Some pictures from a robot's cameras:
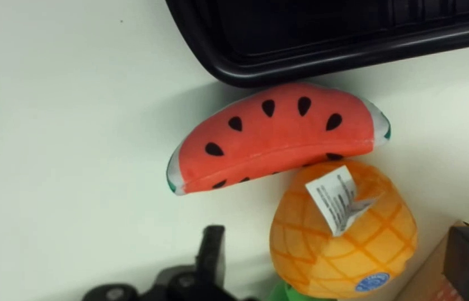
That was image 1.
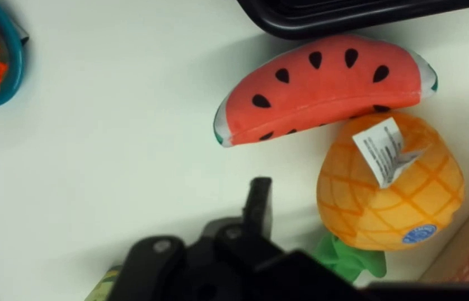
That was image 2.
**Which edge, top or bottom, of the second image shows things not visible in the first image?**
bottom

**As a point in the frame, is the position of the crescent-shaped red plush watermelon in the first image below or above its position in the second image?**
below

